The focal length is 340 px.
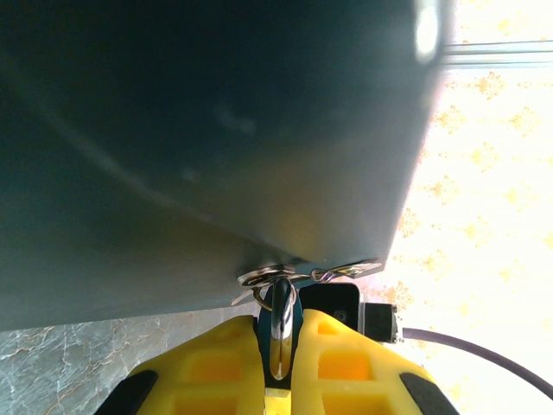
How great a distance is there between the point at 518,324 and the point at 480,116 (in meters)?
0.382

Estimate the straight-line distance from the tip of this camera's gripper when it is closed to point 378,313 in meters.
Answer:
0.138

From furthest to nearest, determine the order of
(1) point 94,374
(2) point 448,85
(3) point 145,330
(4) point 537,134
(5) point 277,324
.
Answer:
(2) point 448,85 → (4) point 537,134 → (3) point 145,330 → (1) point 94,374 → (5) point 277,324

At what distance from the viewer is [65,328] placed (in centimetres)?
13.9

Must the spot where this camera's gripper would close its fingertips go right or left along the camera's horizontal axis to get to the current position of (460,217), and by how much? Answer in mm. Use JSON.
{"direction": "right", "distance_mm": 351}

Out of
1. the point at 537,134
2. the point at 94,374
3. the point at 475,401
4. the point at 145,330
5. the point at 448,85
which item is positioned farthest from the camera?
the point at 448,85

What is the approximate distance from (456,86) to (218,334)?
2.459ft

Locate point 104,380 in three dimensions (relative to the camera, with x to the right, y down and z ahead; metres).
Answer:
(-0.081, 0.083, 0.163)

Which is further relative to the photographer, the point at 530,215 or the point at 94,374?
the point at 530,215

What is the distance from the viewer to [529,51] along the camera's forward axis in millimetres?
614

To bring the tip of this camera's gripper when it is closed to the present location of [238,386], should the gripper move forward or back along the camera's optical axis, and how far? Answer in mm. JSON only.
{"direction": "back", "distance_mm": 34}

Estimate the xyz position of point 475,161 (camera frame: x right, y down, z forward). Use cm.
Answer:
(38.5, -8.9, 63.7)

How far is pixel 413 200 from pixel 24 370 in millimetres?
654

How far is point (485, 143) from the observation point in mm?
637

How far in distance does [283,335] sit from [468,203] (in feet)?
2.181

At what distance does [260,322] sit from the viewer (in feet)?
0.273

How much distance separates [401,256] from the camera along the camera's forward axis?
651 millimetres

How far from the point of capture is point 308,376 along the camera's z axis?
0.203 ft

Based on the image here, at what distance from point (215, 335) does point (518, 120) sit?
0.746 metres

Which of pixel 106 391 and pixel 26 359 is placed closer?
pixel 26 359

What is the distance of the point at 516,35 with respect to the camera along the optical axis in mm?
603

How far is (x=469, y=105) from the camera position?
0.655 metres

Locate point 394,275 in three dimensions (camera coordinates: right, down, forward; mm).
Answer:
(234, 128, 648)

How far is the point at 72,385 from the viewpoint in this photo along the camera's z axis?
0.146 meters

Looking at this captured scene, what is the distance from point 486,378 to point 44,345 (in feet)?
2.220

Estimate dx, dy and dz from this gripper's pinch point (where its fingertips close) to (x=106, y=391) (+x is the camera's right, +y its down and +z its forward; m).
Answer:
(-0.082, 0.055, 0.071)
